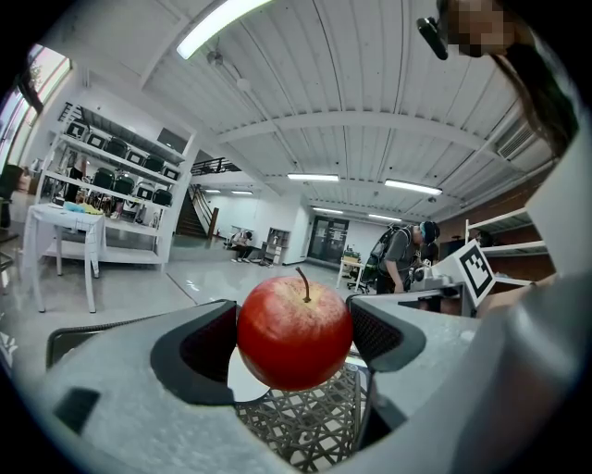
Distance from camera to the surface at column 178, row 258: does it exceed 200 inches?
no
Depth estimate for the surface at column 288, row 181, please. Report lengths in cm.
438.8 centimeters
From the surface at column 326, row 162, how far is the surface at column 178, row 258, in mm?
4100 millimeters
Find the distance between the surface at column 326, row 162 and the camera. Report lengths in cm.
314.7 centimeters
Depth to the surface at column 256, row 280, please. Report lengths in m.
2.973 meters
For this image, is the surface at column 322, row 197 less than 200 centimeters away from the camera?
no
